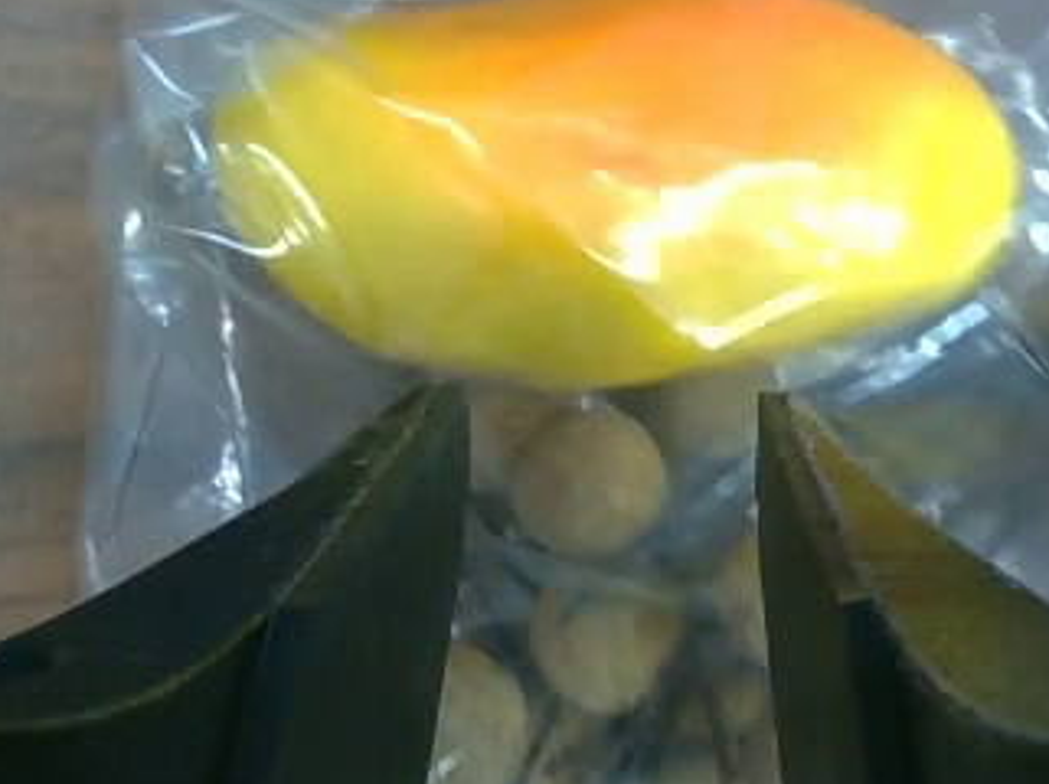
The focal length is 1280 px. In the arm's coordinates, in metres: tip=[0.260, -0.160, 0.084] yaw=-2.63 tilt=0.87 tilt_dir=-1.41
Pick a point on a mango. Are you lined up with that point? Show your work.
Mango: at (629, 171)
Spot straight below the gripper: (554, 383)
Offset right in the image ~ 0.008 m
Offset up in the image ~ 0.027 m
Image right, in the arm's axes = (cos(yaw), sin(yaw)) = (cos(-2.63), sin(-2.63)) = (-0.872, -0.490)
Image up, in the arm's axes = (-sin(yaw), cos(yaw)) = (0.490, -0.872)
Move = offset right * image right + offset up * image up = 0.008 * (-0.872, -0.490) + 0.027 * (0.490, -0.872) = (0.006, -0.027) m
Target = tip + move = (0.260, -0.160) + (0.006, -0.027) = (0.266, -0.187) m
Distance to move = sqrt(0.006**2 + (-0.027)**2) = 0.028 m
Lined up (within 0.02 m)? 0.028 >= 0.02, so no
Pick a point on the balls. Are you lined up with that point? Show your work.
Balls: at (589, 475)
Spot straight below the gripper: (554, 383)
Offset right in the image ~ 0.016 m
Offset up in the image ~ -0.021 m
Image right, in the arm's axes = (cos(yaw), sin(yaw)) = (cos(-2.63), sin(-2.63)) = (-0.872, -0.490)
Image up, in the arm's axes = (-sin(yaw), cos(yaw)) = (0.490, -0.872)
Move = offset right * image right + offset up * image up = 0.016 * (-0.872, -0.490) + (-0.021) * (0.490, -0.872) = (-0.024, 0.010) m
Target = tip + move = (0.260, -0.160) + (-0.024, 0.010) = (0.236, -0.150) m
Distance to move = sqrt((-0.024)**2 + 0.010**2) = 0.026 m
Lined up (within 0.02 m)? 0.026 >= 0.02, so no
